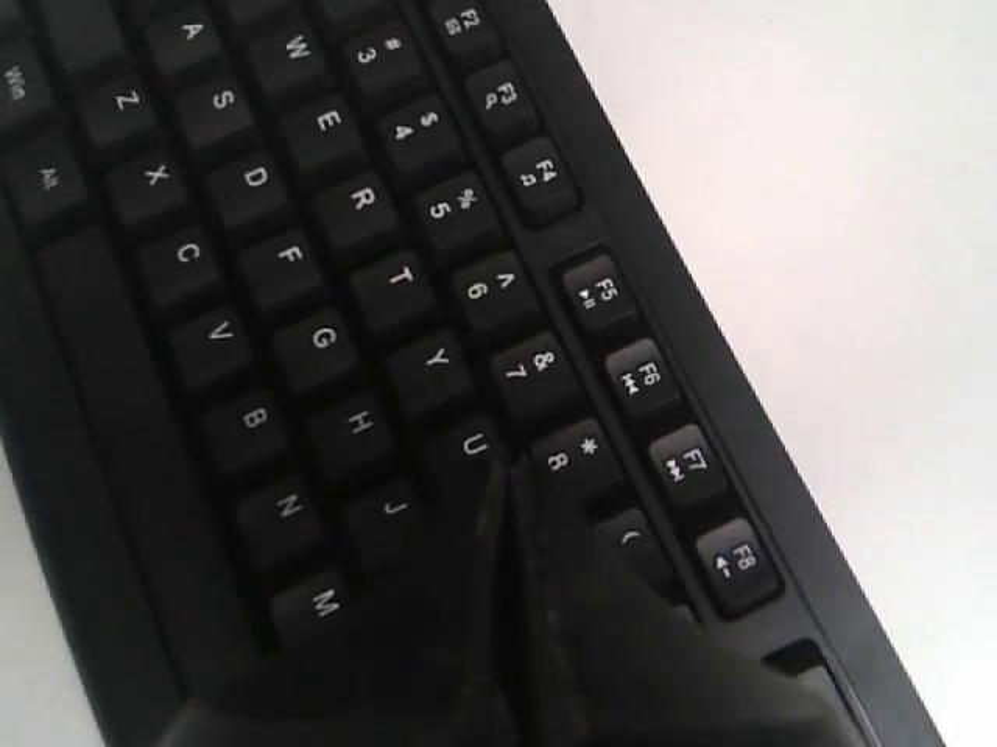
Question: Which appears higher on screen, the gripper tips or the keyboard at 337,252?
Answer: the keyboard at 337,252

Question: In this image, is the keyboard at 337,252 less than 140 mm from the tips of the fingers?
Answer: yep

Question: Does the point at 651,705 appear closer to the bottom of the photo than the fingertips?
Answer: yep

